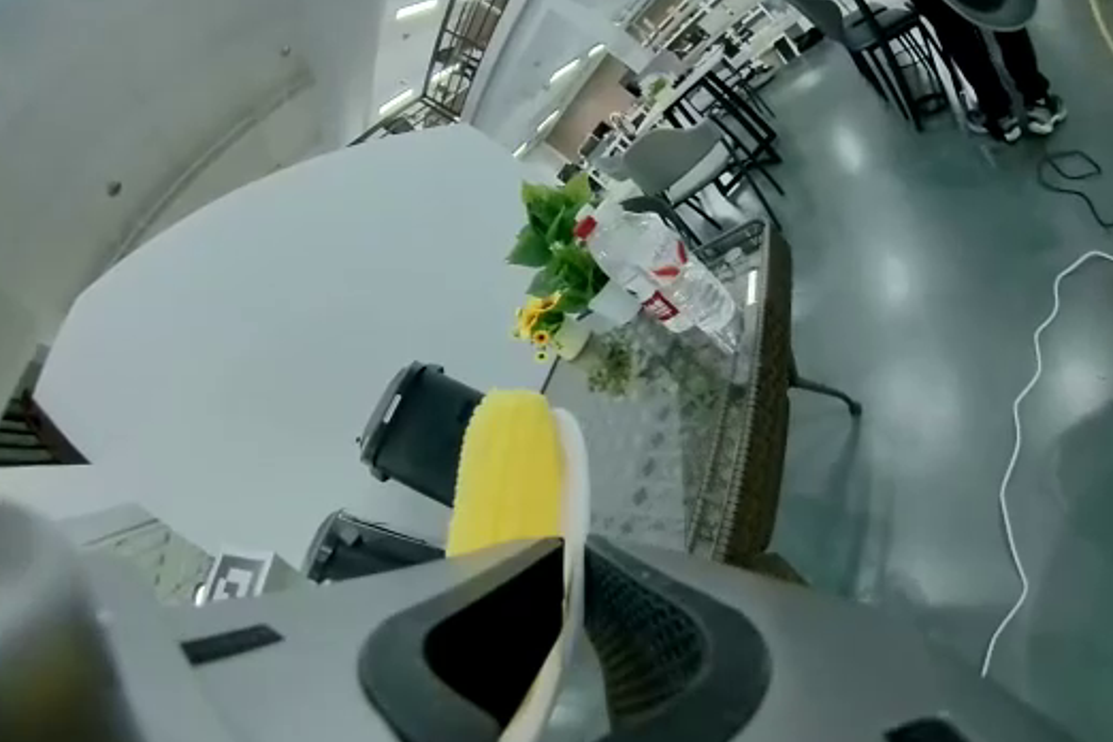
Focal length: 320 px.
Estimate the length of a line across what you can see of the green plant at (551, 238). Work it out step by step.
True size ≈ 24.0 cm
Opposite edges: (542, 187), (565, 313)
Size in pixels = √((565 − 542)² + (313 − 187)²) = 128 px
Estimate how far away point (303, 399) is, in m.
1.467
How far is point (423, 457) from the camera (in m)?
1.326
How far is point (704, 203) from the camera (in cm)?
201.9
